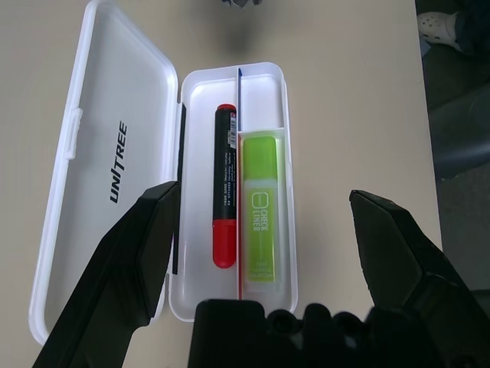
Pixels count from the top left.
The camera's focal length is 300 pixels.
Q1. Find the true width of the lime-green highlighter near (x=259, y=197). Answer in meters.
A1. Somewhere near 0.024 meters.

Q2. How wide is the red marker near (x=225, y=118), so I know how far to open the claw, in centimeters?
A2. The red marker near (x=225, y=118): about 1.6 centimeters.

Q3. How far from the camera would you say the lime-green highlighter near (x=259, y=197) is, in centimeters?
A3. Its depth is about 21.4 centimeters.

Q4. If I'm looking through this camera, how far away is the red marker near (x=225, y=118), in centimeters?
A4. I'd say 23.5 centimeters.

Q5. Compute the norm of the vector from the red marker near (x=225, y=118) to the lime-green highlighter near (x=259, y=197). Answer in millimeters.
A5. Around 69 millimeters, point to point.

